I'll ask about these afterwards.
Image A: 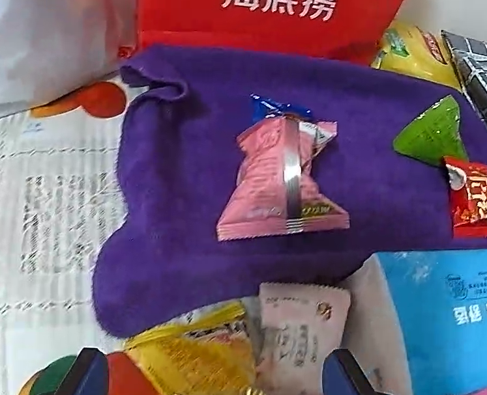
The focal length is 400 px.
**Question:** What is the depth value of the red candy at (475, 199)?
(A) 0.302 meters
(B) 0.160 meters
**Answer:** (A) 0.302 meters

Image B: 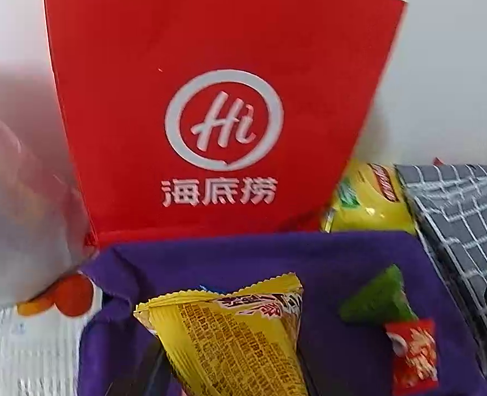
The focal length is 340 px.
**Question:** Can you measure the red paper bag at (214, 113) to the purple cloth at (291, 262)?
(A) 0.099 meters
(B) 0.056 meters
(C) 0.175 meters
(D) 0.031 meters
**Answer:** (C) 0.175 meters

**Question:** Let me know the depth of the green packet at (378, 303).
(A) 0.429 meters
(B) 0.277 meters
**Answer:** (B) 0.277 meters

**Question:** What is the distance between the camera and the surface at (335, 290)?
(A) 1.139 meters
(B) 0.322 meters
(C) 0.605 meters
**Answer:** (B) 0.322 meters

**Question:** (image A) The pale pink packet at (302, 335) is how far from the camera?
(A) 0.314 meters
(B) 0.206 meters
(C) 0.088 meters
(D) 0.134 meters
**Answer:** (B) 0.206 meters

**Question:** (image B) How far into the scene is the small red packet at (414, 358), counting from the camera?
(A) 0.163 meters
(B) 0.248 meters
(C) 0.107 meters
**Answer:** (B) 0.248 meters

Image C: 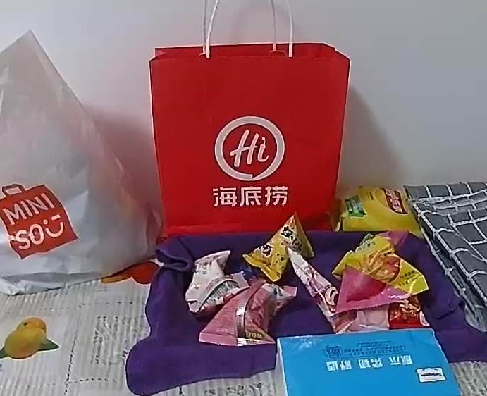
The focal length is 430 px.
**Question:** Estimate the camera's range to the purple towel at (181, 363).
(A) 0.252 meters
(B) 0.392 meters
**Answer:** (B) 0.392 meters

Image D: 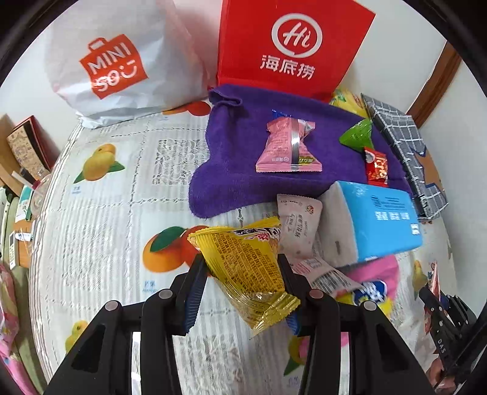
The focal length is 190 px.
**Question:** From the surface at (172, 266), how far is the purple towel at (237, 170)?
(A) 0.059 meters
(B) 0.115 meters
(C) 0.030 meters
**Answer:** (B) 0.115 meters

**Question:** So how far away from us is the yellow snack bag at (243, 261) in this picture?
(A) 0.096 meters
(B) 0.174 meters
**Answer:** (A) 0.096 meters

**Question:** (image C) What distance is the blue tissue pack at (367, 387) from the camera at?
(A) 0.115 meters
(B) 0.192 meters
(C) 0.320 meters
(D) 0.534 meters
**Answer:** (C) 0.320 meters

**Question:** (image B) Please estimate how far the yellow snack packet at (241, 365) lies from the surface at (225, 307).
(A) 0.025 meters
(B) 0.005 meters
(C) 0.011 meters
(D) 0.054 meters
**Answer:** (A) 0.025 meters

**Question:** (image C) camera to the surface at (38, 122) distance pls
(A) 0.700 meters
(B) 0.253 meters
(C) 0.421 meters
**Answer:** (C) 0.421 meters

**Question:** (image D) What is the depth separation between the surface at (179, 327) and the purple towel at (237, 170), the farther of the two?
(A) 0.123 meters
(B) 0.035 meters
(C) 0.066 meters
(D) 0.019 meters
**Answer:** (A) 0.123 meters

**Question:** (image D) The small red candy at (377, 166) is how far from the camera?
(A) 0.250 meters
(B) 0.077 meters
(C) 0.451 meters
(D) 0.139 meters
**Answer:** (A) 0.250 meters

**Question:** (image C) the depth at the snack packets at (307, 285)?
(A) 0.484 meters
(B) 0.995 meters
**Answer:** (A) 0.484 meters

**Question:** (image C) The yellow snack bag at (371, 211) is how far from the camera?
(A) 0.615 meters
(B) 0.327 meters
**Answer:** (A) 0.615 meters

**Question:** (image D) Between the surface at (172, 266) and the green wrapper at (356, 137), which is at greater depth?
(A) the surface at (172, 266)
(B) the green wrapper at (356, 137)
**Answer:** (B) the green wrapper at (356, 137)

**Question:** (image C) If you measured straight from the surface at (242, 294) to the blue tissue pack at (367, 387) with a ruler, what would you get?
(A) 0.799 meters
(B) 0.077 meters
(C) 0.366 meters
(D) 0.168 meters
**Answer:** (D) 0.168 meters

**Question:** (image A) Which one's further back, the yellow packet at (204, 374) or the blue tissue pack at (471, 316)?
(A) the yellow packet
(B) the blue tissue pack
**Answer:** (B) the blue tissue pack

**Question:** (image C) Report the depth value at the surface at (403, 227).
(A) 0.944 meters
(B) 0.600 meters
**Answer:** (B) 0.600 meters

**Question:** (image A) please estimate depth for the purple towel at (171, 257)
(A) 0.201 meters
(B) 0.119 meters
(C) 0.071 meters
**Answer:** (A) 0.201 meters

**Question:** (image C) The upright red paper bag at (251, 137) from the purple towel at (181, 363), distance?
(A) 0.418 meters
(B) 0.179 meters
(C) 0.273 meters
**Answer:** (C) 0.273 meters

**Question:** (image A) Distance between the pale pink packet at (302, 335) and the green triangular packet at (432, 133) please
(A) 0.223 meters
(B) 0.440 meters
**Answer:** (A) 0.223 meters

